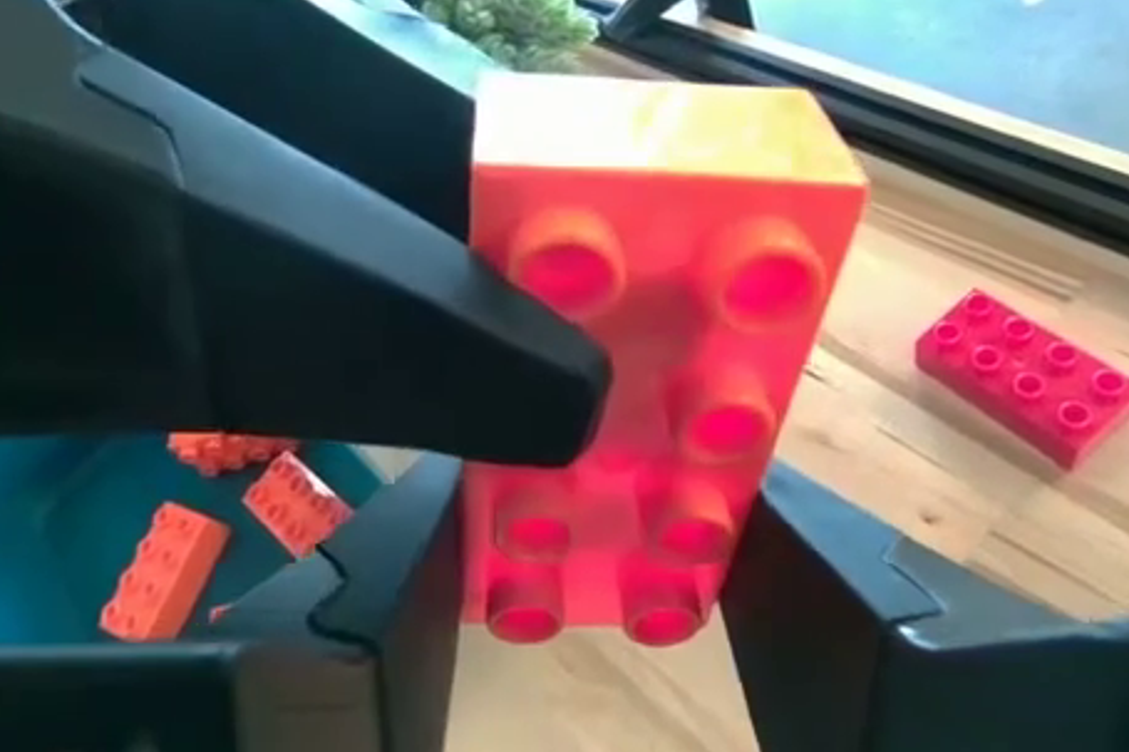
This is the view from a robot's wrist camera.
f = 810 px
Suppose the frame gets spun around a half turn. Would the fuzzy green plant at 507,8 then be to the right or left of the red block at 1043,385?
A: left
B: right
B
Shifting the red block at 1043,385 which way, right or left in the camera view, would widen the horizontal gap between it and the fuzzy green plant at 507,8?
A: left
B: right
B
